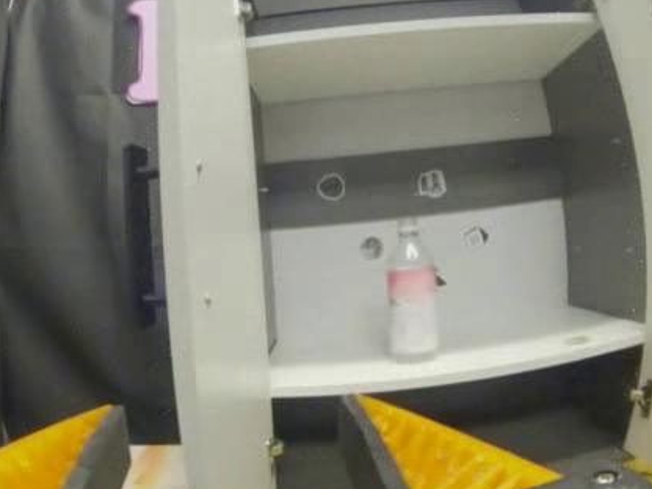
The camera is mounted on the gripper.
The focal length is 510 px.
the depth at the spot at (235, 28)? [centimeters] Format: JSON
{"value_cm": 52.9}
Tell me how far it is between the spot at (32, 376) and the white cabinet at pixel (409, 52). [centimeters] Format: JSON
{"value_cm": 109.4}
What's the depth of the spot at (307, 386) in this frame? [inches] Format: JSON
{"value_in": 23.0}
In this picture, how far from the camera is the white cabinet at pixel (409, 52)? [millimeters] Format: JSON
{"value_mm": 649}
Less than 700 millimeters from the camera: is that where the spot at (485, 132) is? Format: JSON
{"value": false}
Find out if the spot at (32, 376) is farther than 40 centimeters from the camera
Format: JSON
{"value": true}
